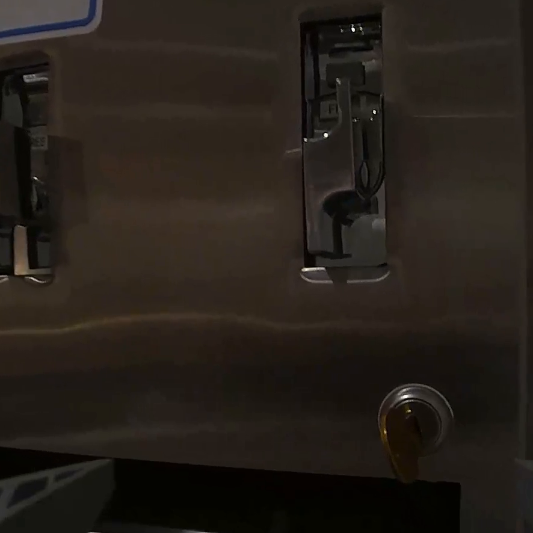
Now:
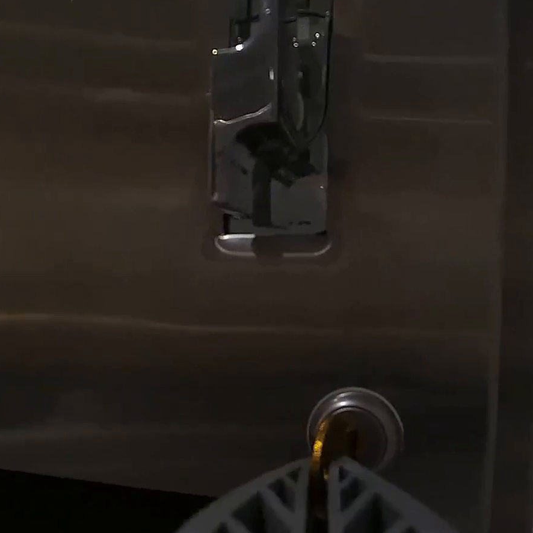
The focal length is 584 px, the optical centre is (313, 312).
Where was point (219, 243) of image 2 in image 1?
[302, 274]
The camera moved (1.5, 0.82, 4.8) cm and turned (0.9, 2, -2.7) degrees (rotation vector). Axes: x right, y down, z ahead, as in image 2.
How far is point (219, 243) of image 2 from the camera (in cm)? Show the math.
In image 1: (302, 274)
Lens distortion: small
Corrected for the turn = (302, 274) rotated by (-0.9, -2, 2.7) degrees = (283, 282)
Parallax in x = 283 - 219 = 64 px
Pixels from centre = 283 - 313 = -30 px
Depth = (focal length · move right - pixels from centre · move ahead) / parallax = (584 · 1.5 - (-30) · 4.8) / 64 = (876 - (-144)) / 64 = 1020 / 64 = 15.9 cm
